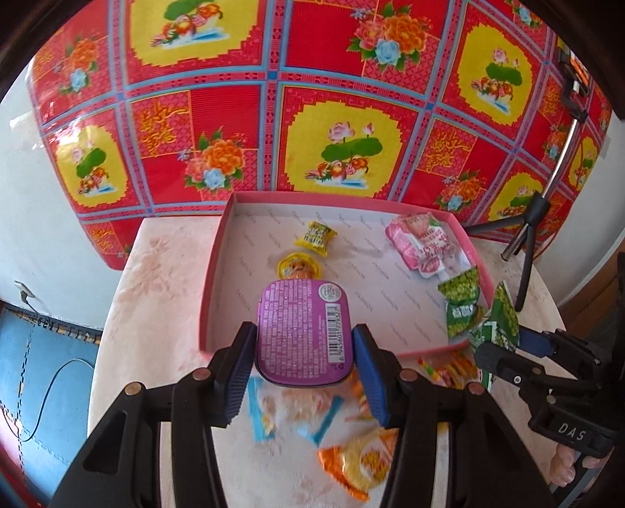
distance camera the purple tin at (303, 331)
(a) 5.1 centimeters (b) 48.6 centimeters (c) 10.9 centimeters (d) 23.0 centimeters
(c)
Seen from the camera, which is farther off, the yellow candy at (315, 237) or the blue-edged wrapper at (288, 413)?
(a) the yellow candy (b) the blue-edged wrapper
(a)
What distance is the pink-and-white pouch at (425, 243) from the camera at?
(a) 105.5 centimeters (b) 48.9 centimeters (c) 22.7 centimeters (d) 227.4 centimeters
(c)
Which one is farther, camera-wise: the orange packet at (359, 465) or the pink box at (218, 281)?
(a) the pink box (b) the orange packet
(a)
